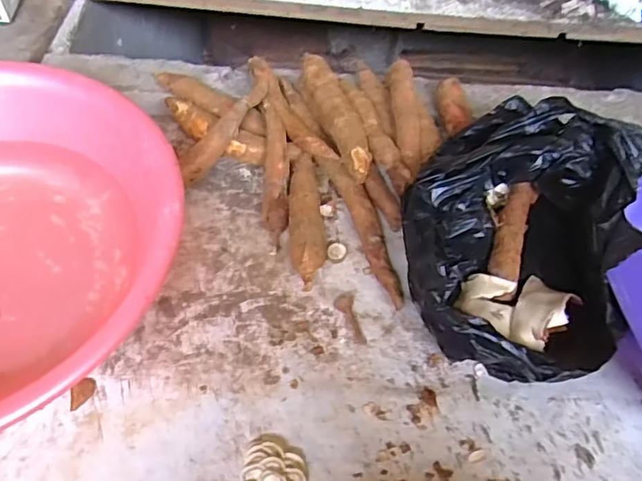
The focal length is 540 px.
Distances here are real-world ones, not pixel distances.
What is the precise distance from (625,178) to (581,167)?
4.0 cm

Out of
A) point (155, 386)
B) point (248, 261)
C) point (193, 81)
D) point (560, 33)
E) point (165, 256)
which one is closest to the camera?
point (165, 256)

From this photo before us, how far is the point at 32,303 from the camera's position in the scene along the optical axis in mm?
506

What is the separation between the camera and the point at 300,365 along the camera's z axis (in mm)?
511

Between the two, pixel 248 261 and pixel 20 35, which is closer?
pixel 248 261

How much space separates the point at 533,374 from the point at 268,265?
0.895ft

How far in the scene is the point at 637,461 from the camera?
489mm

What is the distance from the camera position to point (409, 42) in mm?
1552

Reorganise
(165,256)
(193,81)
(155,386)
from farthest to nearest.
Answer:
(193,81) > (155,386) > (165,256)

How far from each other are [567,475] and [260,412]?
0.876 feet

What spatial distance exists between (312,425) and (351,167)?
0.272m

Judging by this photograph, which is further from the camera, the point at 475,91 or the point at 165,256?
the point at 475,91

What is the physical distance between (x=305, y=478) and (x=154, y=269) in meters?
0.212

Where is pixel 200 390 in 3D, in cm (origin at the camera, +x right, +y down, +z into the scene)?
(-11.1, 13.8, 48.6)

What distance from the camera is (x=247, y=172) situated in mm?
649

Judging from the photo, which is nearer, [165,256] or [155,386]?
[165,256]

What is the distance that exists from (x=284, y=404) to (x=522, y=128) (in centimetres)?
36.4

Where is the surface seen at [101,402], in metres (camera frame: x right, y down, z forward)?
(-0.198, 0.146, 0.471)

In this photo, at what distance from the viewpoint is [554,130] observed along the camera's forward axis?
57.7 cm

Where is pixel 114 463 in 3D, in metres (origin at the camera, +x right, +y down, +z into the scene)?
(-0.175, 0.189, 0.443)

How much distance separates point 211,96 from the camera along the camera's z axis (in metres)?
0.674

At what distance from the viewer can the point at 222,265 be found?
571mm

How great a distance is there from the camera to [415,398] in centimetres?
49.8
